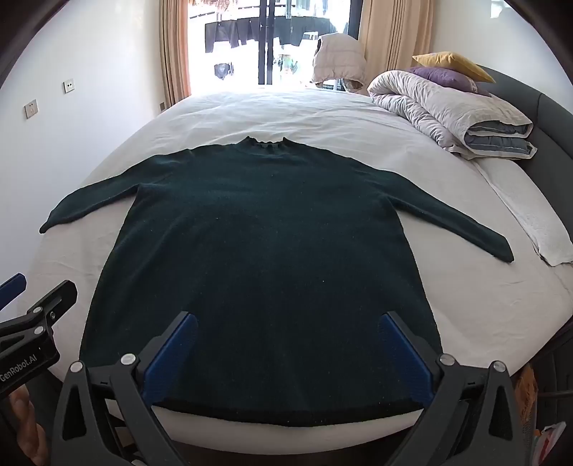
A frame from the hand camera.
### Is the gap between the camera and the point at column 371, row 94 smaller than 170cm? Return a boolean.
True

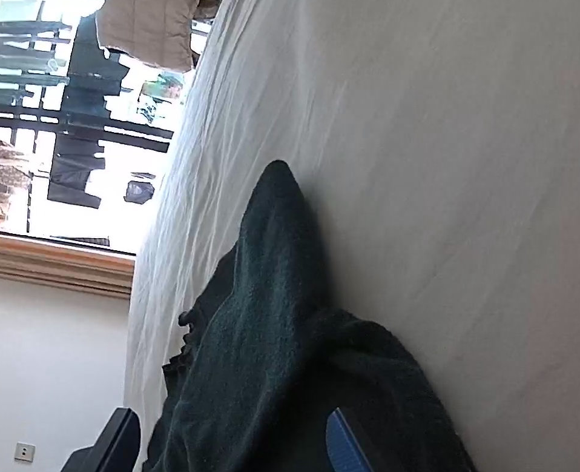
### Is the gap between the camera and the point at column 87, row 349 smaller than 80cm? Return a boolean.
False

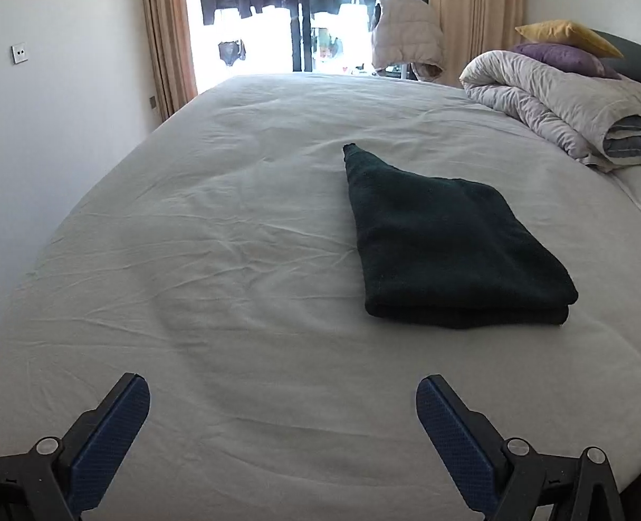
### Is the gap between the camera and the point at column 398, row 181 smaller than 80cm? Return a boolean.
True

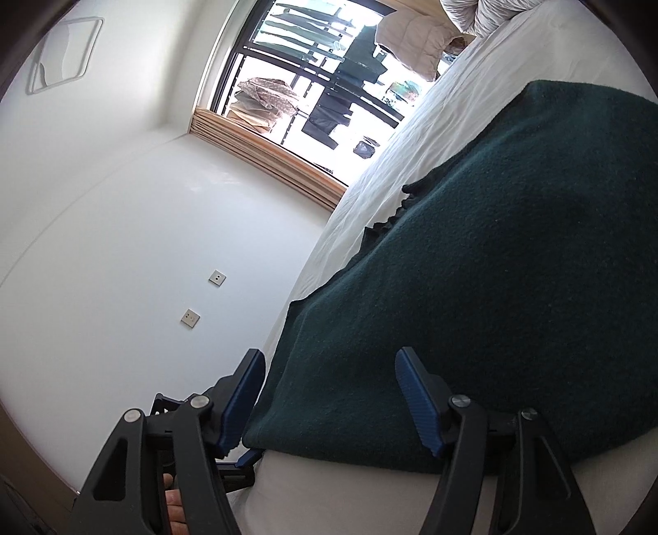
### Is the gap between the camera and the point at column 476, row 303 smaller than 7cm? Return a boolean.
False

